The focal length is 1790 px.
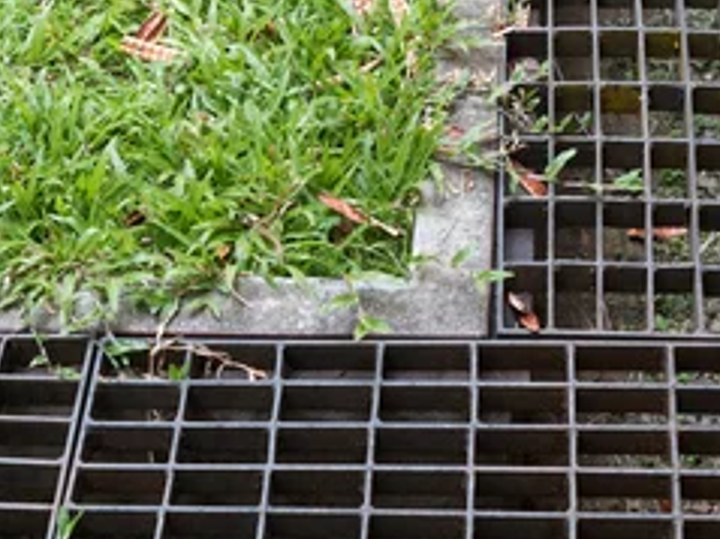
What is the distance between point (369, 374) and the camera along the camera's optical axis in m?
3.03

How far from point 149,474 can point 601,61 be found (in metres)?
1.29

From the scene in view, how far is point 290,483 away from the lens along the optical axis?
2.90m

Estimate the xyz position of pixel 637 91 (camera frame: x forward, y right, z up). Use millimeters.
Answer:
(3391, 524, 337)

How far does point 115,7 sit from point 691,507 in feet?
4.98

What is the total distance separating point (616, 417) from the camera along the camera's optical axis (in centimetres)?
308

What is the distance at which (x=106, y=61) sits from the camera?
11.6 ft

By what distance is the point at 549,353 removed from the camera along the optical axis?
301 cm

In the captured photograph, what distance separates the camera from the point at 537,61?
3486mm

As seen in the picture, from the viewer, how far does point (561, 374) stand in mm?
3006

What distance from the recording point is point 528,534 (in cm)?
280

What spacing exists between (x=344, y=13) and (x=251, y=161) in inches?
17.7

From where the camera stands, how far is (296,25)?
3463 mm

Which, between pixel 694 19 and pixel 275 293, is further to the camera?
pixel 694 19

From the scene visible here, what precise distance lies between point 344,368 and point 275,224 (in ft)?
0.97

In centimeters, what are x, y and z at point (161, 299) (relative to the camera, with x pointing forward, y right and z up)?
(308, -34, -5)

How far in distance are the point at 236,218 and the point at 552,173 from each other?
0.57 meters

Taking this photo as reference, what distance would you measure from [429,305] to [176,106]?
672mm

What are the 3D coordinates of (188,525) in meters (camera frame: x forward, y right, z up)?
(2.85, -0.27, -0.41)

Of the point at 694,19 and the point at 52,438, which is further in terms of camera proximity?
the point at 694,19

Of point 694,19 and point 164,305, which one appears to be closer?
point 164,305
